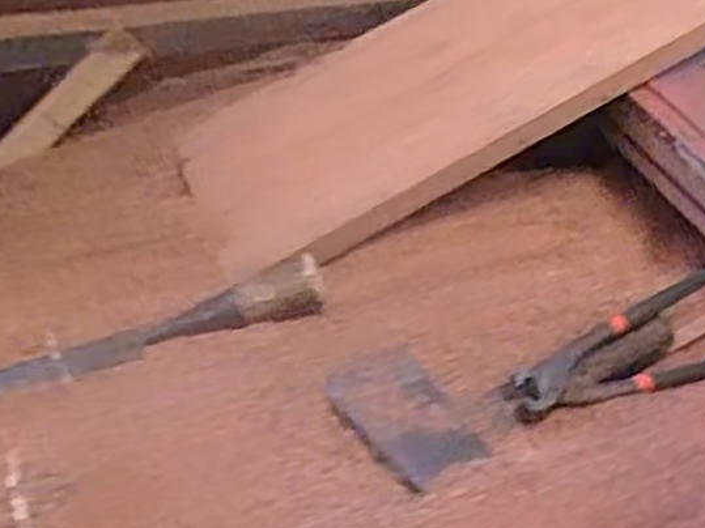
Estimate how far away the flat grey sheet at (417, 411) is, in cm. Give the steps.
Opposite edges: (353, 362), (452, 470)
Physical span ≈ 9.1 cm
Apparent span = √((452 - 353)² + (470 - 362)²) = 147 px
Focal length ≈ 900 px
Distance = focal length · physical span / apparent span = 900 · 9.1 / 147 = 55.7 cm
